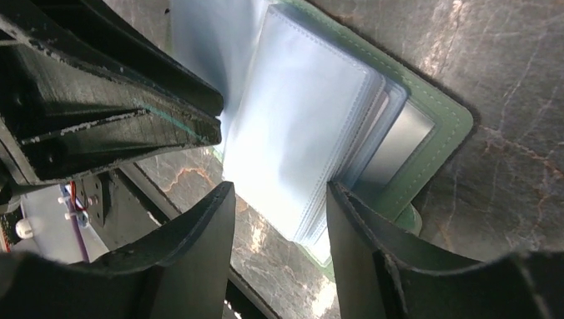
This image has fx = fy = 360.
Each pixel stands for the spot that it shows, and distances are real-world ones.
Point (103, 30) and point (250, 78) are 66 mm apart.
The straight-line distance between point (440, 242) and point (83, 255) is 479 mm.
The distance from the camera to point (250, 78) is 161 mm.
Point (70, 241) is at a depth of 533 mm.
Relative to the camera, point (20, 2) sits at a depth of 114 mm.
